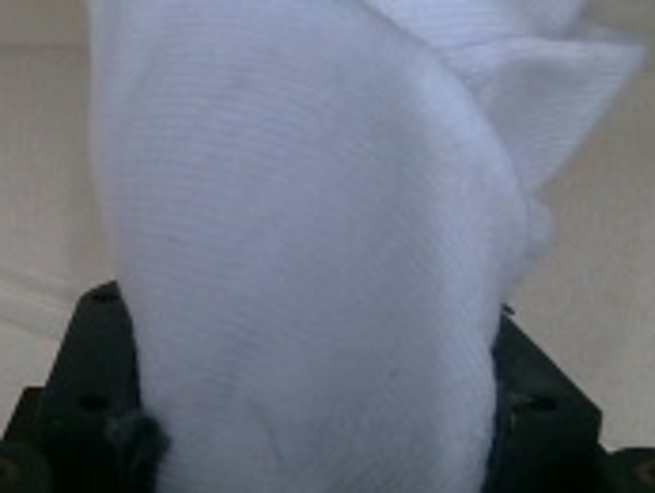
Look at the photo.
I want to know how far the cloth at (316,286) is from the camera. I need it in inches. Number only. If it isn't there, say "can't see it". 3.1
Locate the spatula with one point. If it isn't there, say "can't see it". can't see it
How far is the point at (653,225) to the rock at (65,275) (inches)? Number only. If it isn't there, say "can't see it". can't see it
